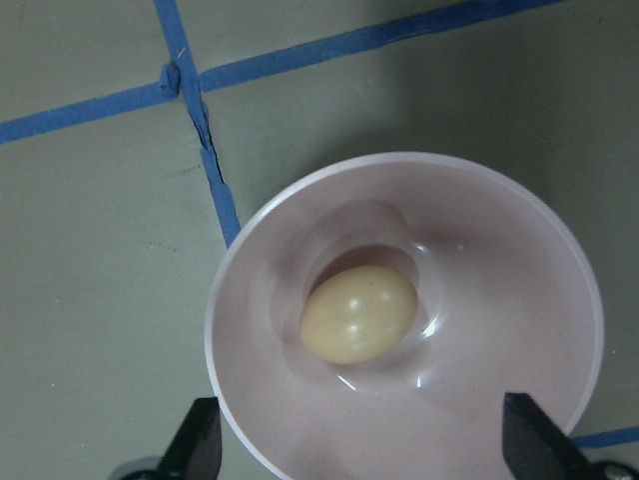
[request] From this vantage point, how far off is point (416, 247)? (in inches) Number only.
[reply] 9.1
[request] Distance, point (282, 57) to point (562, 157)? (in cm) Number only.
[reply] 14.3
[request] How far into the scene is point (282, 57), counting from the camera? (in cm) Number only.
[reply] 21.8
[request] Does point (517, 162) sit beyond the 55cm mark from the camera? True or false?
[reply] False.
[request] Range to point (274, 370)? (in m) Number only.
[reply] 0.218
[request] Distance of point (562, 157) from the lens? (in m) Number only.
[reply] 0.225
